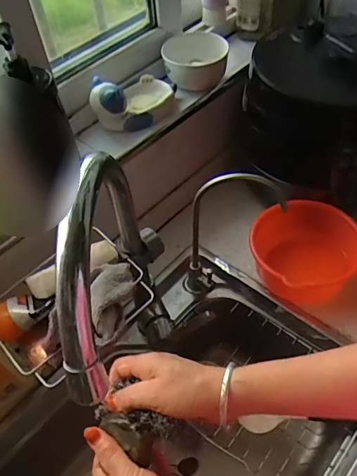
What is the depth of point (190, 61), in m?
0.678
